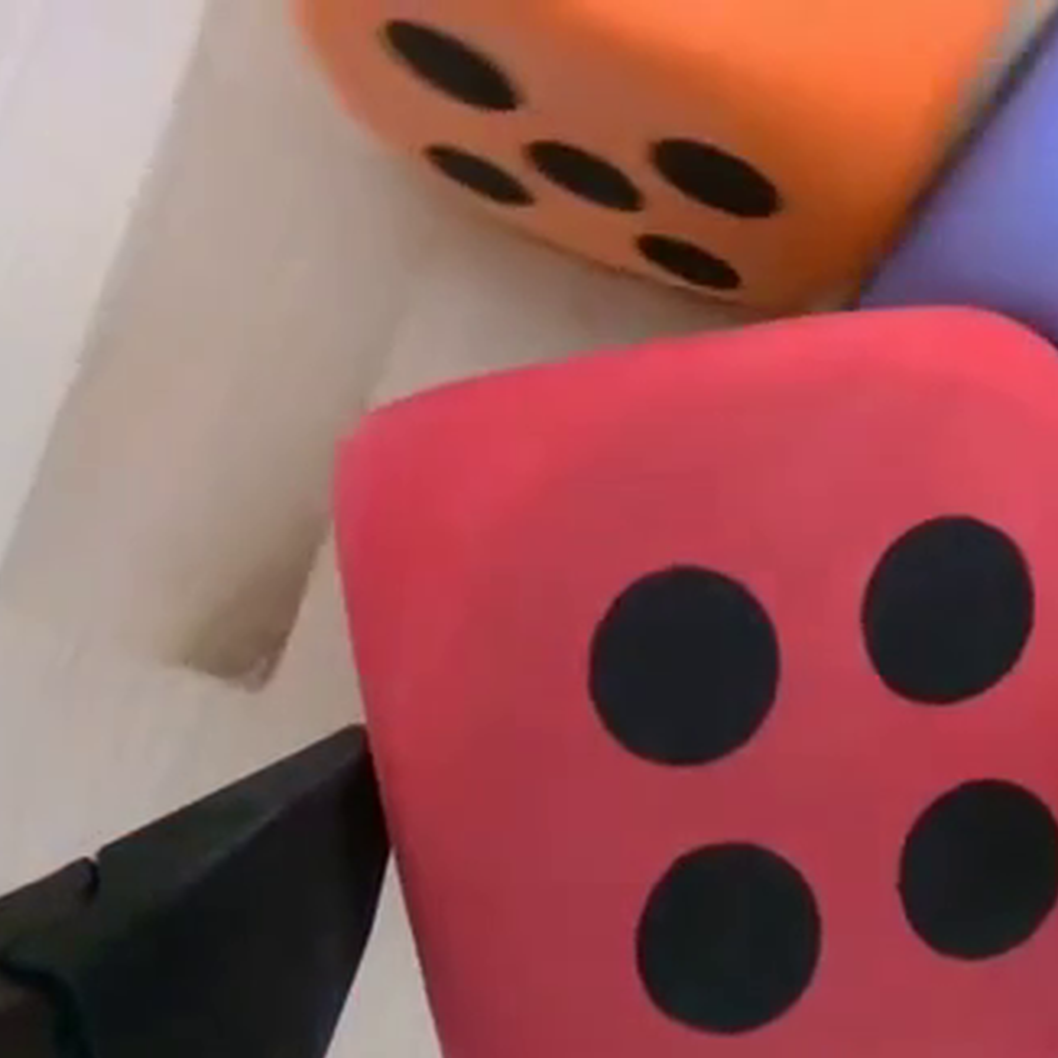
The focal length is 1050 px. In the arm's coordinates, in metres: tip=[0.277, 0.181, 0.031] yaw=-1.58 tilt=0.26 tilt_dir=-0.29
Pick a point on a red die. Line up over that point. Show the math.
Red die: pixel (770, 731)
Where the gripper would land: (778, 768)
Error right in the picture ≈ -0.003 m
Error up in the picture ≈ 0.007 m
Picture right, in the arm's axes = (cos(yaw), sin(yaw)) = (cos(-1.58), sin(-1.58)) = (-0.009, -1.000)
Picture up, in the arm's axes = (-sin(yaw), cos(yaw)) = (1.000, -0.009)
Move = error right × picture right + error up × picture up = -0.003 × (-0.009, -1.000) + 0.007 × (1.000, -0.009) = (0.007, 0.003) m
Goal = tip + move = (0.277, 0.181) + (0.007, 0.003) = (0.284, 0.184) m
Length of the move = √(0.007² + 0.003²) = 0.008 m
Lined up before the move (within 0.02 m)? 0.008 < 0.02, so yes
